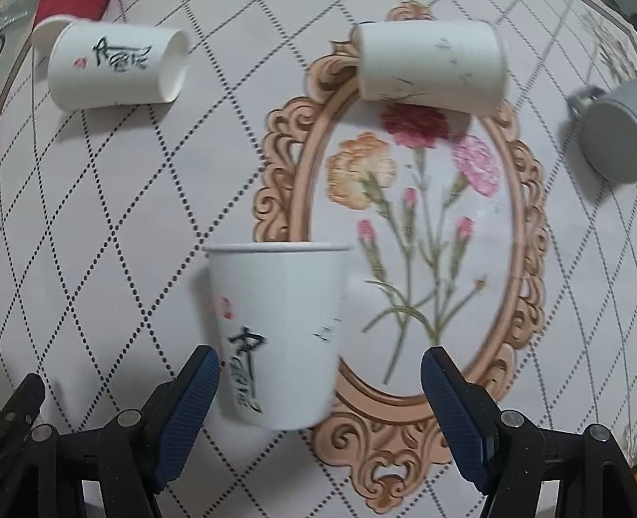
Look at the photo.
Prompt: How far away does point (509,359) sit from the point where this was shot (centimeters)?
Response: Point (509,359) appears at a camera distance of 20.3 cm.

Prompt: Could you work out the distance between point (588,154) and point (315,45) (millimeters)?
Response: Straight-line distance, point (588,154) to point (315,45): 258 mm.

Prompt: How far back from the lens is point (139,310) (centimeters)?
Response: From the viewpoint of this photo, point (139,310) is 19.3 cm away.

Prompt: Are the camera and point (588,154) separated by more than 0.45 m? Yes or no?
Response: No.

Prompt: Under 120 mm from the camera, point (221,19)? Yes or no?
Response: No.

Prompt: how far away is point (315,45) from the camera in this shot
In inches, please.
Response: The camera sees point (315,45) at a depth of 8.4 in.

